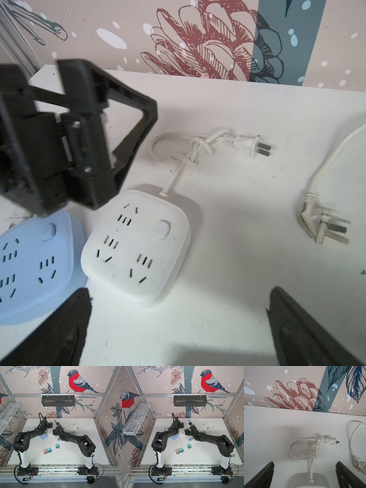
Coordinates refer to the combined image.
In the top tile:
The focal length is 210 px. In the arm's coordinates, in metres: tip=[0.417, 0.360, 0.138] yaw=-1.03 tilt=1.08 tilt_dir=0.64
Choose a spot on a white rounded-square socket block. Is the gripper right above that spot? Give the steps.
White rounded-square socket block: at (138, 250)
Where the gripper would land: (201, 314)
Error right in the image ≈ -0.056 m
Error up in the image ≈ 0.050 m
Image right, in the arm's axes = (cos(yaw), sin(yaw)) = (cos(-1.03), sin(-1.03)) = (0.515, -0.857)
Image up, in the arm's axes = (-sin(yaw), cos(yaw)) = (0.857, 0.515)
Move = error right × image right + error up × image up = -0.056 × (0.515, -0.857) + 0.050 × (0.857, 0.515) = (0.014, 0.074) m
Goal = tip + move = (0.417, 0.360) + (0.014, 0.074) = (0.431, 0.434) m
Length of the move = √(0.014² + 0.074²) = 0.075 m
Lined up (within 0.02 m)? 0.075 ≥ 0.02, so no
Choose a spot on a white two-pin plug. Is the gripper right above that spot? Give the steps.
White two-pin plug: at (257, 148)
Where the gripper would land: (201, 314)
Error right in the image ≈ 0.083 m
Error up in the image ≈ 0.163 m
Image right, in the arm's axes = (cos(yaw), sin(yaw)) = (cos(-1.03), sin(-1.03)) = (0.515, -0.857)
Image up, in the arm's axes = (-sin(yaw), cos(yaw)) = (0.857, 0.515)
Move = error right × image right + error up × image up = 0.083 × (0.515, -0.857) + 0.163 × (0.857, 0.515) = (0.182, 0.013) m
Goal = tip + move = (0.417, 0.360) + (0.182, 0.013) = (0.599, 0.373) m
Length of the move = √(0.182² + 0.013²) = 0.182 m
Lined up (within 0.02 m)? 0.182 ≥ 0.02, so no
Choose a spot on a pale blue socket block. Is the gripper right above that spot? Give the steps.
Pale blue socket block: at (30, 269)
Where the gripper would land: (201, 314)
Error right in the image ≈ -0.171 m
Error up in the image ≈ 0.039 m
Image right, in the arm's axes = (cos(yaw), sin(yaw)) = (cos(-1.03), sin(-1.03)) = (0.515, -0.857)
Image up, in the arm's axes = (-sin(yaw), cos(yaw)) = (0.857, 0.515)
Move = error right × image right + error up × image up = -0.171 × (0.515, -0.857) + 0.039 × (0.857, 0.515) = (-0.055, 0.167) m
Goal = tip + move = (0.417, 0.360) + (-0.055, 0.167) = (0.362, 0.527) m
Length of the move = √((-0.055)² + 0.167²) = 0.176 m
Lined up (within 0.02 m)? 0.176 ≥ 0.02, so no
